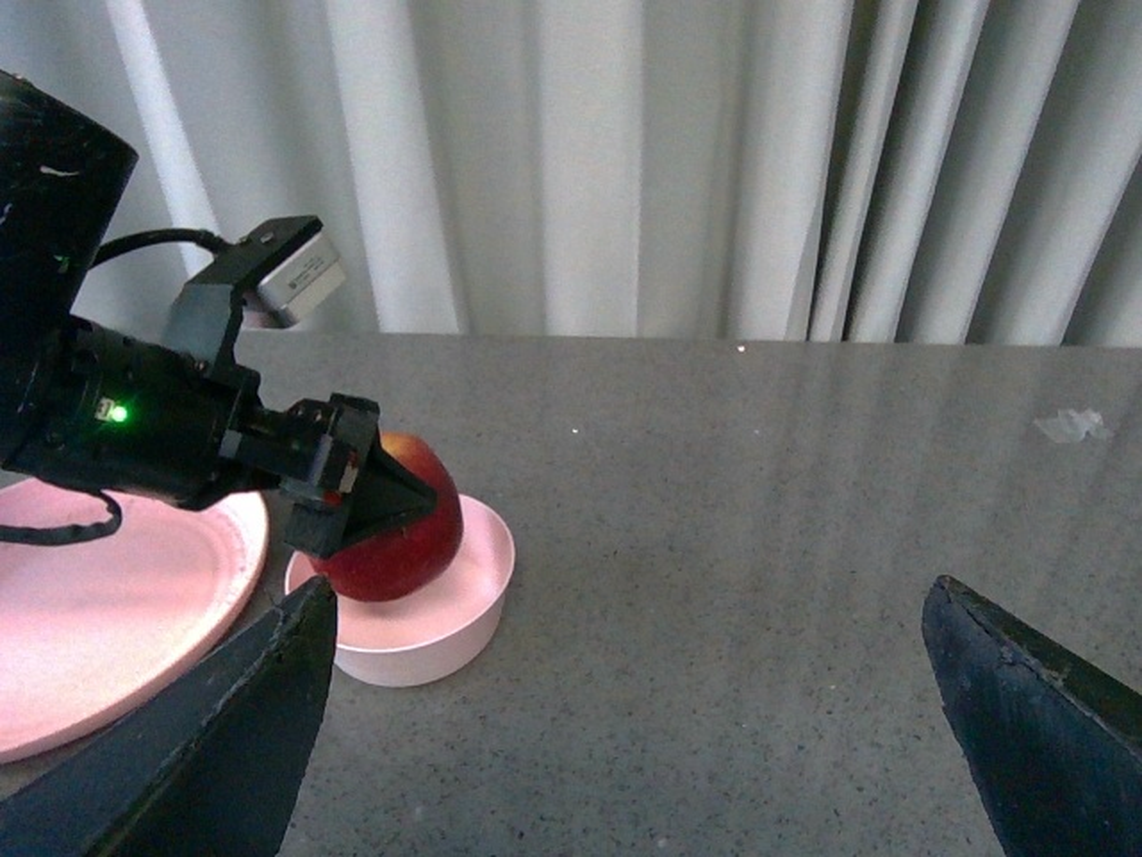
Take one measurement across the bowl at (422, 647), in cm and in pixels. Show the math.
Physical span ≈ 10.9 cm
Edge pixels: (349, 674), (511, 540)
Apparent span = √((511 − 349)² + (674 − 540)²) = 210 px
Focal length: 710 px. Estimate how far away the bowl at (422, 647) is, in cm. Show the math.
Distance = focal length × physical span / apparent span = 710 × 10.9 / 210 = 36.9 cm
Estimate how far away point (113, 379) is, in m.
0.23
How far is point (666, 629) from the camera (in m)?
0.40
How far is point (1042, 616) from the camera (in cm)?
40.9
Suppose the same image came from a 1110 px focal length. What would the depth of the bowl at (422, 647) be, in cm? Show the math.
Distance = focal length × physical span / apparent span = 1110 × 10.9 / 210 = 57.6 cm
